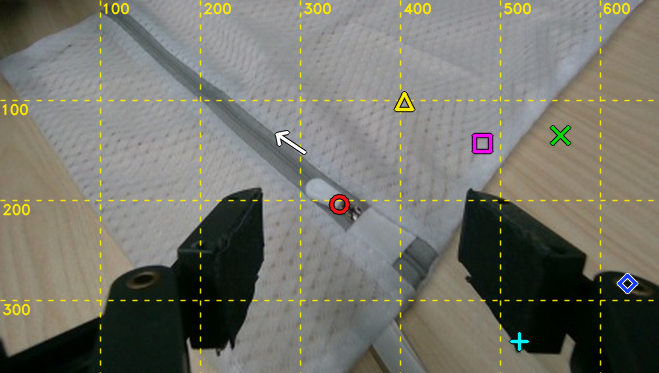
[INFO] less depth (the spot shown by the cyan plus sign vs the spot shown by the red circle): spot shown by the cyan plus sign
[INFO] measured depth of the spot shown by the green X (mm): 169
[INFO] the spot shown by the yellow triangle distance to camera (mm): 187
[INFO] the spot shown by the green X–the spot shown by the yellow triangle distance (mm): 80
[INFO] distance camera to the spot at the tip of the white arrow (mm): 180
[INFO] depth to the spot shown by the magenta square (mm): 170
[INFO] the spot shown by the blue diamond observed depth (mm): 61
